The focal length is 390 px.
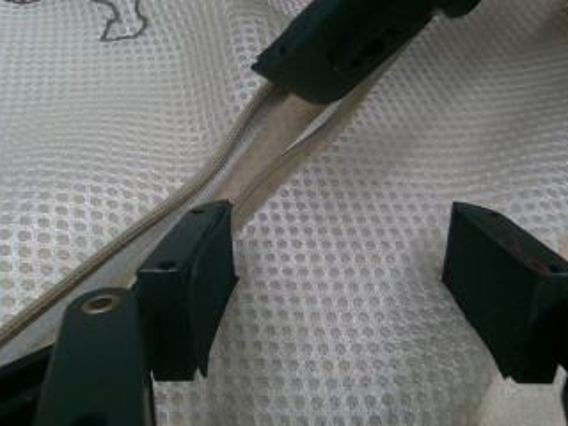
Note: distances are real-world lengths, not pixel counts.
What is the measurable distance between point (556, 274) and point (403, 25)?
0.203 ft

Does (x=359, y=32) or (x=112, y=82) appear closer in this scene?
(x=359, y=32)

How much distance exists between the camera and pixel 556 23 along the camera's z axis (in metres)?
0.148

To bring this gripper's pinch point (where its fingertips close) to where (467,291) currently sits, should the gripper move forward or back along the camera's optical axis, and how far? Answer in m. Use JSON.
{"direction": "back", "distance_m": 0.029}

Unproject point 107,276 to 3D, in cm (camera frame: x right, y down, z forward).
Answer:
(-4.3, 1.6, 9.7)

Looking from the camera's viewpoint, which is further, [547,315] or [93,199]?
[93,199]

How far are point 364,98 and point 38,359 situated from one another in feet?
0.399

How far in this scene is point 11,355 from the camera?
3.44 inches

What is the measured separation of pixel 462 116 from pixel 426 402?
0.097m

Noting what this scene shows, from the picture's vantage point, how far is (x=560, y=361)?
67 millimetres

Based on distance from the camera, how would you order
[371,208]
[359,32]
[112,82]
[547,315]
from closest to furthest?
[547,315]
[359,32]
[371,208]
[112,82]

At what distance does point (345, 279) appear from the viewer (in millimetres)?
106

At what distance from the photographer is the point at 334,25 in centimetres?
8.8

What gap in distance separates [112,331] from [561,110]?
0.493 ft

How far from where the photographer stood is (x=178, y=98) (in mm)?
140

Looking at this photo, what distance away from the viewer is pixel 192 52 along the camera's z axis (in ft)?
0.479

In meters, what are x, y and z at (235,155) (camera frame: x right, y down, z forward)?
(-0.015, -0.018, 0.123)

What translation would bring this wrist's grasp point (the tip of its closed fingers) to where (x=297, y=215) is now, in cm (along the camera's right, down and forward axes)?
(-1.1, -0.7, 0.2)

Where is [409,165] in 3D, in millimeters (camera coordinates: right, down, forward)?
(41, -15, 125)

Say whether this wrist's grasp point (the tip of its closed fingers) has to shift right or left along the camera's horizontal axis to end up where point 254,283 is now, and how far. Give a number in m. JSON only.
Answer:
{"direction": "left", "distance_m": 0.023}

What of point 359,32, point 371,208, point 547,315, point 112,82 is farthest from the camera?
point 112,82

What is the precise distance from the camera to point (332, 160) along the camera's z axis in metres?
0.125

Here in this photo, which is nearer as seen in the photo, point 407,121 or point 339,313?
point 339,313

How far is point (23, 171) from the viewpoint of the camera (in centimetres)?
12.3

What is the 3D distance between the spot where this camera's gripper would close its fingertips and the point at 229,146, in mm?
44

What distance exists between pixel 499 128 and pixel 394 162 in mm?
41
